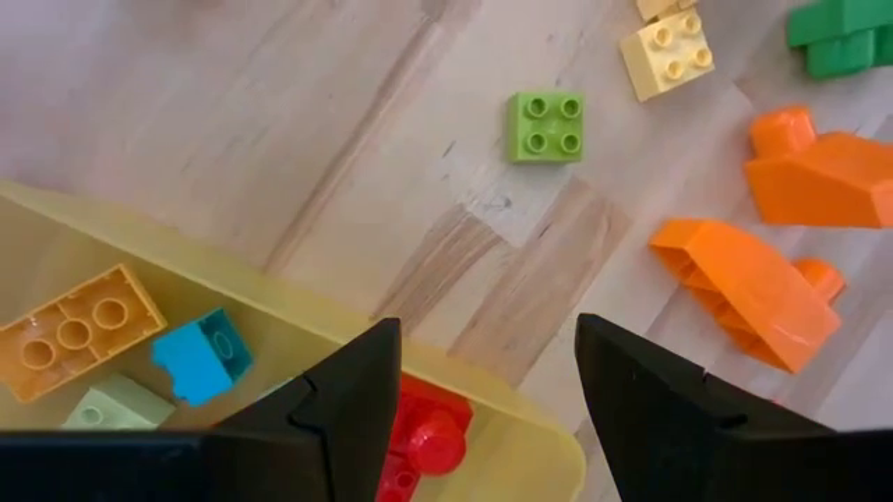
what is distance of the pale green block at pixel column 119, row 405 to the camera
Report lengths in m. 0.192
what is distance of the red block at pixel column 436, row 413 to the camera
Report lengths in m. 0.204
what is distance of the blue block at pixel column 203, row 354 to the camera
Report lengths in m. 0.185
